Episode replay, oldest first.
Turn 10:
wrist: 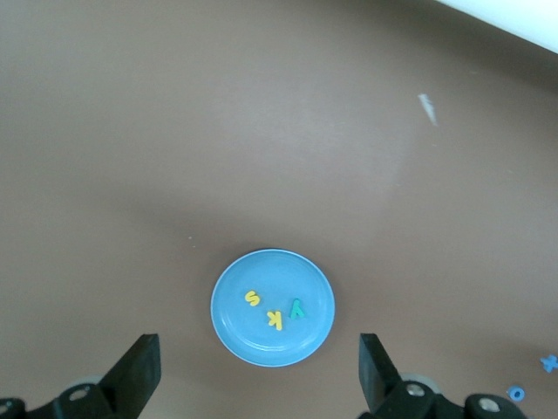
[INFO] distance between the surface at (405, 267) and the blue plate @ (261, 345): 27.3 cm
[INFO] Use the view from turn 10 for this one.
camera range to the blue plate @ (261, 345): 56.5 cm
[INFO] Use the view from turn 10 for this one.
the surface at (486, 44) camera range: 51.6 cm
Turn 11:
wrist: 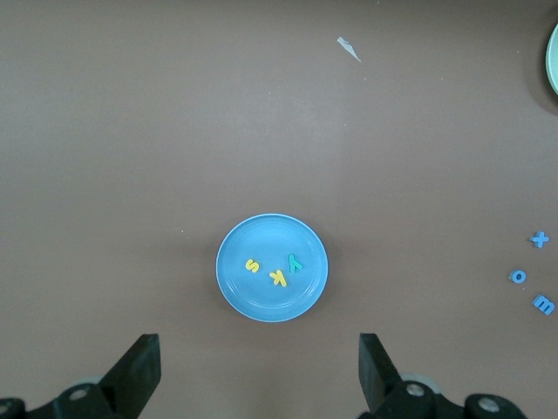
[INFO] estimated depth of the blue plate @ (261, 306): 61.7 cm
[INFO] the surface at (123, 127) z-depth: 58.5 cm
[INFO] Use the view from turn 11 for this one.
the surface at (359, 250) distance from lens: 62.0 cm
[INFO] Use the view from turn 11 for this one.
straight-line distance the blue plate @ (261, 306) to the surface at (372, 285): 20.9 cm
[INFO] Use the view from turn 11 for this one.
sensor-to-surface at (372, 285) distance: 62.9 cm
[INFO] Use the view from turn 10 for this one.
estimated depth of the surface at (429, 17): 50.9 cm
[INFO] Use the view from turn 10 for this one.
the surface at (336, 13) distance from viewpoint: 50.6 cm
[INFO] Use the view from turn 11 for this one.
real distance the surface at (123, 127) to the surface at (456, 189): 60.2 cm
